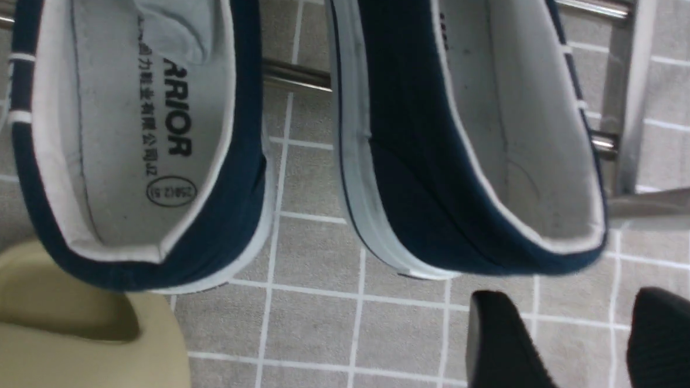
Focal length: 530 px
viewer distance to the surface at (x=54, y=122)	5.5 in
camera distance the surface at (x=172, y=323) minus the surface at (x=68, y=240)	5.2 in
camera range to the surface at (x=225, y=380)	10.8 in
